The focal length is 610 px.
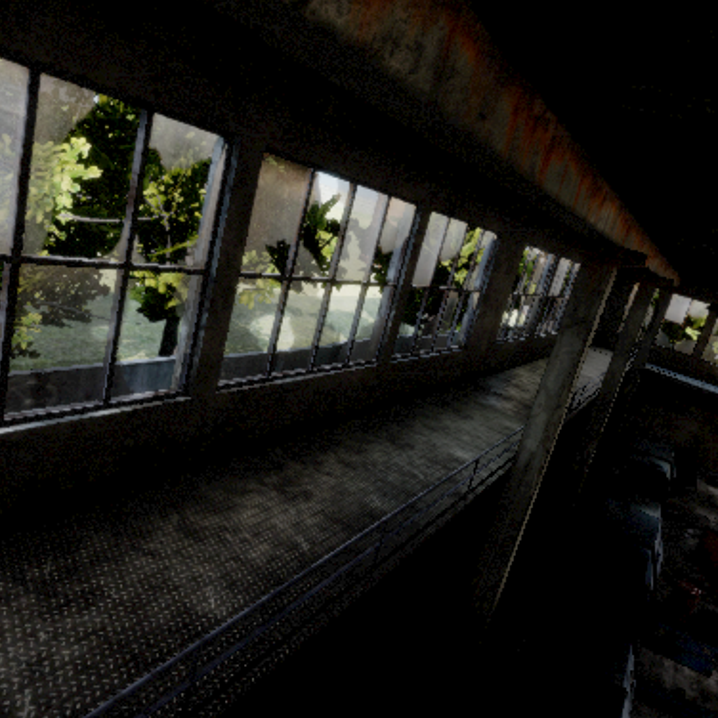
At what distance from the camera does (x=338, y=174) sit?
7.59 meters

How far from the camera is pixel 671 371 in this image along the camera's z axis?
27701mm

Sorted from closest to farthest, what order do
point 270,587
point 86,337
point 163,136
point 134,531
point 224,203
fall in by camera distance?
1. point 270,587
2. point 134,531
3. point 224,203
4. point 163,136
5. point 86,337

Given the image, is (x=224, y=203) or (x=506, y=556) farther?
(x=506, y=556)

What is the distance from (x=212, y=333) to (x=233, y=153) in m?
1.77

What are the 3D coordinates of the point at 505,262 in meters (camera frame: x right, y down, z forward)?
(3.40, -2.18, 13.84)

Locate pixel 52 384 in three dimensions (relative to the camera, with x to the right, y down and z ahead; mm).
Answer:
(-5033, 479, 11007)

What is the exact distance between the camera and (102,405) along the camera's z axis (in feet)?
19.0

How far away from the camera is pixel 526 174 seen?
13.0 feet

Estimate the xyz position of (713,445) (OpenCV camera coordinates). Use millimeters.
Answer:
(17220, 4226, 27452)

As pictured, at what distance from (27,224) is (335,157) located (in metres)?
6.87

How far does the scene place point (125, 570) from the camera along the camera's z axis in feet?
16.9

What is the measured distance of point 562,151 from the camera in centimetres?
447

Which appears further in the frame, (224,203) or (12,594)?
(224,203)

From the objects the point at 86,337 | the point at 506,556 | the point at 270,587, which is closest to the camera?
the point at 270,587

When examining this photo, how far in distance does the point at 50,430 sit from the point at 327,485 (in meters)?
3.14

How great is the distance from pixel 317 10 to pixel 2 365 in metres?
4.05

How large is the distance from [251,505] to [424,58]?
5146mm

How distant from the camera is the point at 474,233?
28.7 meters

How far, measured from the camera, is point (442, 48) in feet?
8.45

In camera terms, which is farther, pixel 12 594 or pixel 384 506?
pixel 384 506

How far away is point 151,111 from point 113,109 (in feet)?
24.4

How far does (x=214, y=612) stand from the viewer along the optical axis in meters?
4.87
